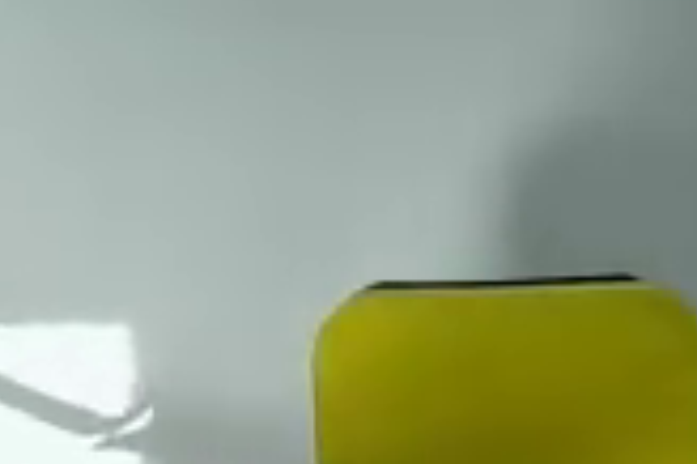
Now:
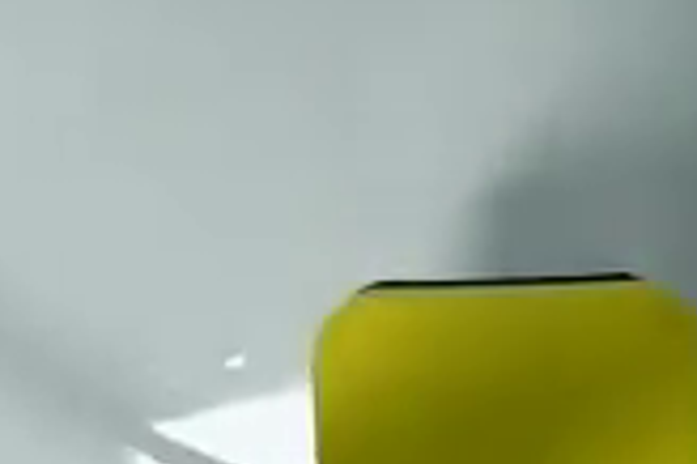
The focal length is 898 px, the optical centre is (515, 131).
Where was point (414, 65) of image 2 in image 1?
out of view
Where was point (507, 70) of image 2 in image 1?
out of view
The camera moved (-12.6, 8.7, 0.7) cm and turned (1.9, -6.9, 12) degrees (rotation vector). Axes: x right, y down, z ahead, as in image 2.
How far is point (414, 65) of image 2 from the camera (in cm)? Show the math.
Match in image 1: out of view, so can't triangulate
Depth ≈ 17.6 cm
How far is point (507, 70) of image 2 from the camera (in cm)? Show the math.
Match in image 1: out of view, so can't triangulate
Depth ≈ 17.5 cm
